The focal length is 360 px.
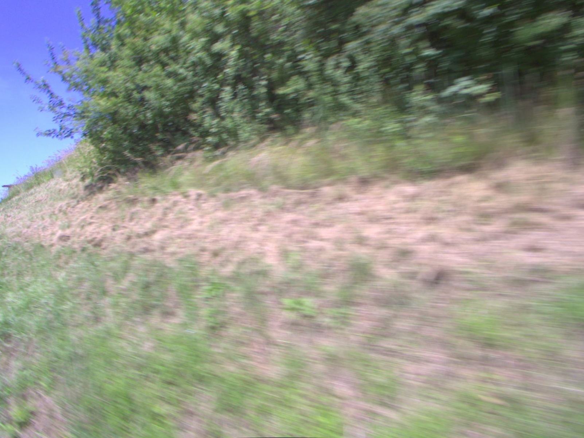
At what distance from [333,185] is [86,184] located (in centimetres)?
675

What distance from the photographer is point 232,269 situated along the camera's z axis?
10.6 ft

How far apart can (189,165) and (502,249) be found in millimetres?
4324

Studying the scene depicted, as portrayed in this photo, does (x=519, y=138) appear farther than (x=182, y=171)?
No

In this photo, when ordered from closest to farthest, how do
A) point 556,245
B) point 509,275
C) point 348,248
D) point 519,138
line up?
point 509,275
point 556,245
point 348,248
point 519,138

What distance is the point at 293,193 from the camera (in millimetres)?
4058

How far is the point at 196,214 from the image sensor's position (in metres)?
4.77

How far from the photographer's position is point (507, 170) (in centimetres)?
327

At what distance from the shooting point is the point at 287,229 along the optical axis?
354cm

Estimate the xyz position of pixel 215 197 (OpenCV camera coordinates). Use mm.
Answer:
(-1045, -284, 4863)

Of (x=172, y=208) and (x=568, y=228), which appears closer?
(x=568, y=228)

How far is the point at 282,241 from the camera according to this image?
3.41 metres

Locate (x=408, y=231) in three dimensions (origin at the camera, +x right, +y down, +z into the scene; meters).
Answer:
(0.94, 0.10, 2.94)

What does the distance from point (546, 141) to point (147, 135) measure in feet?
19.6

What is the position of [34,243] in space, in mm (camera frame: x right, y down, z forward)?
(-4239, 384, 5762)

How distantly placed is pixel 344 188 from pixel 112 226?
12.3 feet

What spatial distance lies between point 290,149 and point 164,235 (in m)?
1.90

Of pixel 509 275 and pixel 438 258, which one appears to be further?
pixel 438 258

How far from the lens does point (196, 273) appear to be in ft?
11.0

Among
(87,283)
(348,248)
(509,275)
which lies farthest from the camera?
(87,283)

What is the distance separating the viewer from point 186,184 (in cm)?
525

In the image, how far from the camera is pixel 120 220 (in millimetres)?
5500

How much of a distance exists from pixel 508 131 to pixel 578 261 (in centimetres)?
166
